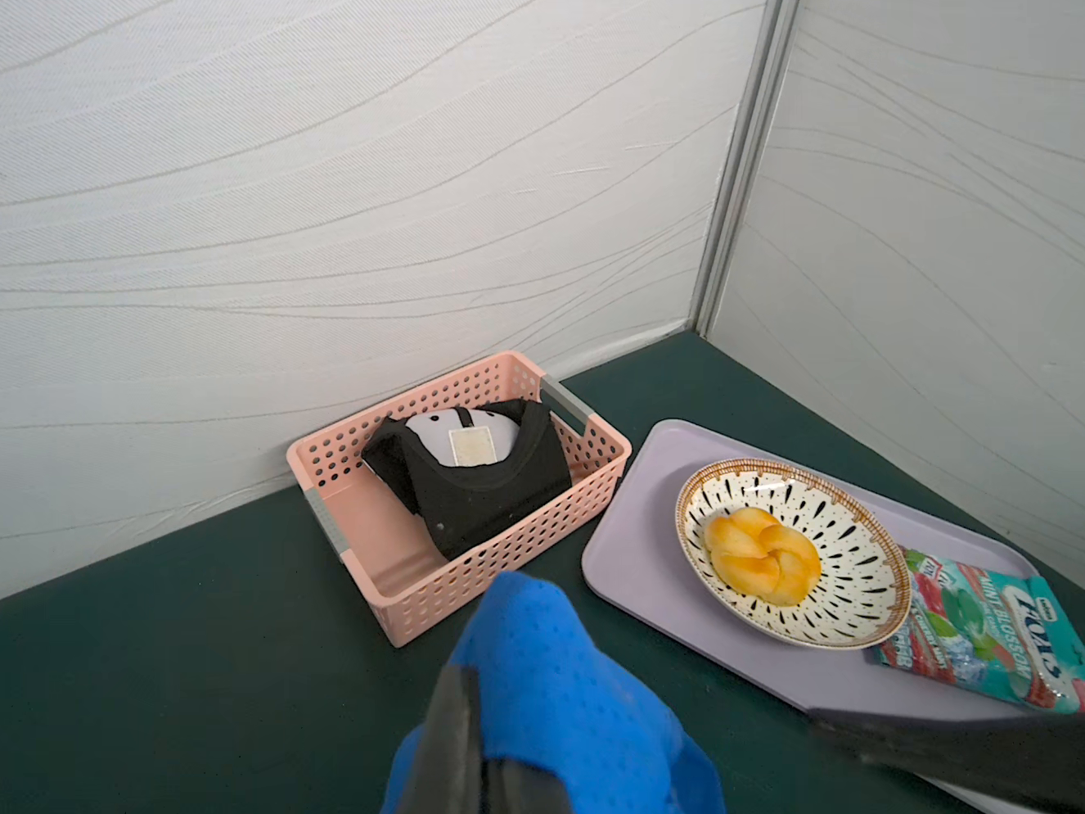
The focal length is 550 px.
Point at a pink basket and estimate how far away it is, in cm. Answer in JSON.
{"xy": [415, 599], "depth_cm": 44.6}
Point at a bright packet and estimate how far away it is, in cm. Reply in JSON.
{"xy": [988, 637], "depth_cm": 45.5}
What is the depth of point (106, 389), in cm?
47.6
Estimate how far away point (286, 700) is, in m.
0.449
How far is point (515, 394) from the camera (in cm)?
68.1
